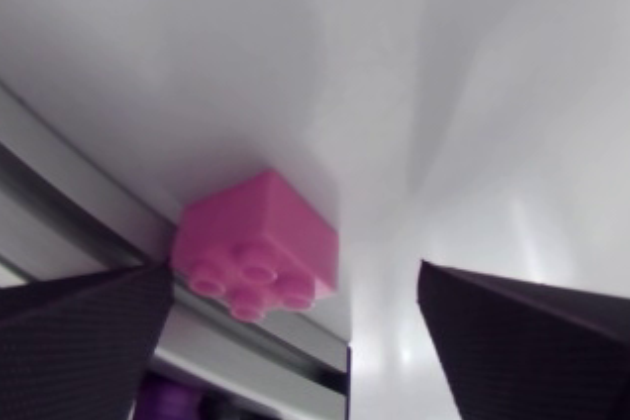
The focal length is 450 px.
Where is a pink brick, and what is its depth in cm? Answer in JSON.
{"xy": [256, 244], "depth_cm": 9.8}
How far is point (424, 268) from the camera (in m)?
0.11
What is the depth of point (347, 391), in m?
0.17
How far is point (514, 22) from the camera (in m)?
0.08
